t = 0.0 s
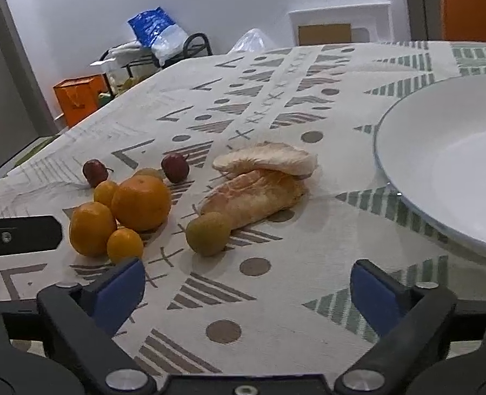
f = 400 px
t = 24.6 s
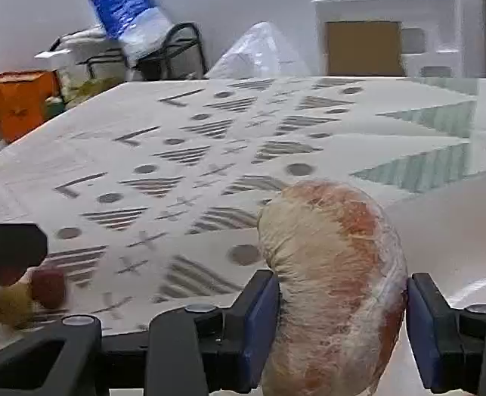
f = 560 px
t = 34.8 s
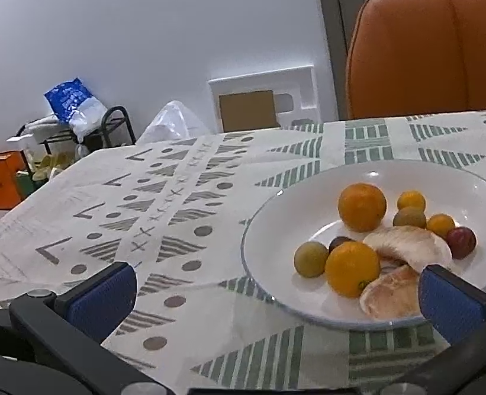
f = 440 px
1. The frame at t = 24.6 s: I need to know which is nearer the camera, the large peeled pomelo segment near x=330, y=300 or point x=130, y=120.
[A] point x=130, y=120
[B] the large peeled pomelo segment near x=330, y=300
B
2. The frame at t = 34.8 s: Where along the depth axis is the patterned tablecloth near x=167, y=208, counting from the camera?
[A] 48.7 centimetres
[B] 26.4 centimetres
A
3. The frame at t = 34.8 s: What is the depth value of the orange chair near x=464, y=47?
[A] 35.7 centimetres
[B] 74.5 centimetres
B
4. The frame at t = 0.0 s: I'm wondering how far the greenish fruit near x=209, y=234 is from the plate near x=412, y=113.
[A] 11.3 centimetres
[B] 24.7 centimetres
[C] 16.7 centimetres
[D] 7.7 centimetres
C
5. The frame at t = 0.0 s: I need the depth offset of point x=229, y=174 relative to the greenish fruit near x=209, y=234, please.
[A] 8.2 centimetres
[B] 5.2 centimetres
A
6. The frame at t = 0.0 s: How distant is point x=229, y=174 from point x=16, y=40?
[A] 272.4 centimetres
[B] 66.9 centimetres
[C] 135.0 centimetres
A
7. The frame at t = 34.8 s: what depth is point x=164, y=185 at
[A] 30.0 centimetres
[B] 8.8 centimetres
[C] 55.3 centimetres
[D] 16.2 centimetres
C
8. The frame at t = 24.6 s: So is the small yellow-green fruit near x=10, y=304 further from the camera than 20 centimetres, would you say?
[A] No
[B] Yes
B
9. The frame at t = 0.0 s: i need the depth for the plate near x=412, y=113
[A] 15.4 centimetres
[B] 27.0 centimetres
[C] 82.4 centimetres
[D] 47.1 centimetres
B
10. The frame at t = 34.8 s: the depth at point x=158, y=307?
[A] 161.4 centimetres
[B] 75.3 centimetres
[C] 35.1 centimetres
C
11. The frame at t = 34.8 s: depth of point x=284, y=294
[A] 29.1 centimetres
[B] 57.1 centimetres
A
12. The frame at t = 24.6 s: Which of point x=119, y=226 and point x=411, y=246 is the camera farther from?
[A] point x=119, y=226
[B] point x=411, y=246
A
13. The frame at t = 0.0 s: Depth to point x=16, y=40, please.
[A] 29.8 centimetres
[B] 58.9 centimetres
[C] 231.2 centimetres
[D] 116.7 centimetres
C
